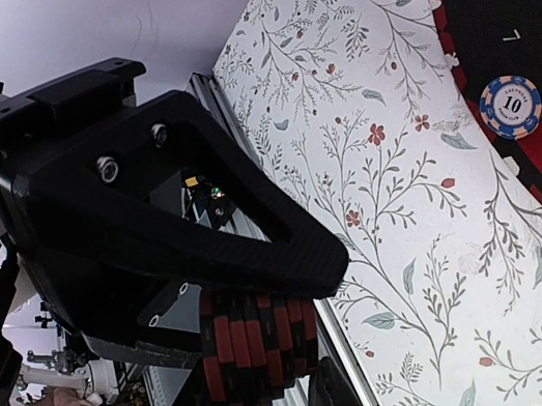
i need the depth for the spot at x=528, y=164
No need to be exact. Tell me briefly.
Maybe 189 mm.
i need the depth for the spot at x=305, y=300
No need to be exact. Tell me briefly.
Maybe 82 mm.
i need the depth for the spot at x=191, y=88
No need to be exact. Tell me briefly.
Maybe 626 mm.
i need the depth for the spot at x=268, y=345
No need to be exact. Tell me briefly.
Maybe 77 mm.
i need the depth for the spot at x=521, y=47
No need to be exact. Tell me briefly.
Maybe 189 mm.
